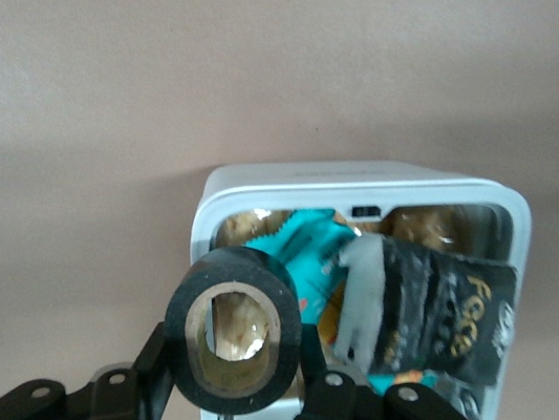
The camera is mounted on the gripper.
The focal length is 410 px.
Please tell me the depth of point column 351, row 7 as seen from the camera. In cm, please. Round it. ~27 cm
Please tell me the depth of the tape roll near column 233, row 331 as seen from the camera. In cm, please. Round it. ~16 cm
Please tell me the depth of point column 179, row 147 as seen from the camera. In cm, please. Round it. ~27 cm
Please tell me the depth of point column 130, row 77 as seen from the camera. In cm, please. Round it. ~25 cm
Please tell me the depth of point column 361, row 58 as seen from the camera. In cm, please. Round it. ~27 cm
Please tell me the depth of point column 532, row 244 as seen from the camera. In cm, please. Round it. ~33 cm
